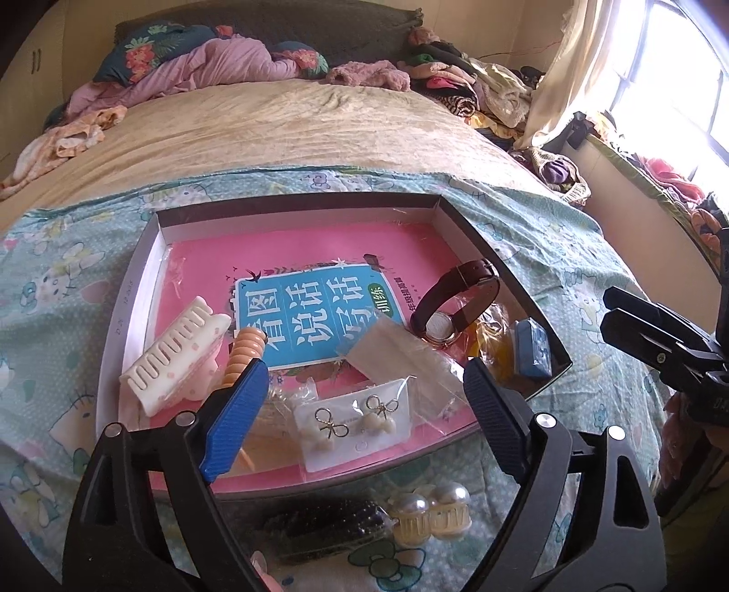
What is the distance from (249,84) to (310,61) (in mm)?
334

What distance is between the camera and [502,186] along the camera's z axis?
490 mm

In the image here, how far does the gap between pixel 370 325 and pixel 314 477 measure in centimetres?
11.3

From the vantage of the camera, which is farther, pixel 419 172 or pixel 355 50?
pixel 355 50

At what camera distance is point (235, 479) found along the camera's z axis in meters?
0.11

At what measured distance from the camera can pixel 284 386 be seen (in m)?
0.16

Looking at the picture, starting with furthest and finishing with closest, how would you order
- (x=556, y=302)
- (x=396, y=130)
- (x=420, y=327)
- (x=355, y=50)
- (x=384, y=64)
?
1. (x=355, y=50)
2. (x=384, y=64)
3. (x=396, y=130)
4. (x=556, y=302)
5. (x=420, y=327)

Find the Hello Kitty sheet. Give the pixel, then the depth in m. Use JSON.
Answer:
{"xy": [570, 255], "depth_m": 0.363}

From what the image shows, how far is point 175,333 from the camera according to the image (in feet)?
0.42

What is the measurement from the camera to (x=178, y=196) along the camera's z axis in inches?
10.85

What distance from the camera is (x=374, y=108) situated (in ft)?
2.45

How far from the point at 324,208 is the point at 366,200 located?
4.4cm

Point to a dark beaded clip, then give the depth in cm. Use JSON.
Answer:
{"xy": [328, 524], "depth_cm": 9.9}

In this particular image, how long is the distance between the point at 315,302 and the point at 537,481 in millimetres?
183

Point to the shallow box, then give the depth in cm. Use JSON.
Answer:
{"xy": [292, 490], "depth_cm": 9.4}

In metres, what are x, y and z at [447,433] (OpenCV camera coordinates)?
(0.053, 0.090, 0.155)

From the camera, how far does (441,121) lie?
0.77 metres

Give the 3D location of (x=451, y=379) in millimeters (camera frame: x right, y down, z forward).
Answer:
(54, 55, 160)

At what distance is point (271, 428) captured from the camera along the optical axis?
5.11 inches

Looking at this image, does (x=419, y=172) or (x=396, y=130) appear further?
(x=396, y=130)
